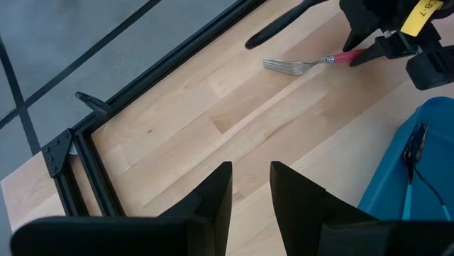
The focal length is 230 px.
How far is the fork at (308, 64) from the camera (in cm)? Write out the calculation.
Physical size ~ 12.0 cm
Endpoints: (268, 68), (352, 60)
Size in pixels = sqrt((352 - 268)**2 + (68 - 60)**2) = 84 px
Depth = focal length * physical size / size in pixels = 230 * 12.0 / 84 = 32.9 cm
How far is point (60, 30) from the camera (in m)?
1.752
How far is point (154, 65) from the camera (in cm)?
38.1
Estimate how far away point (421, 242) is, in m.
0.035
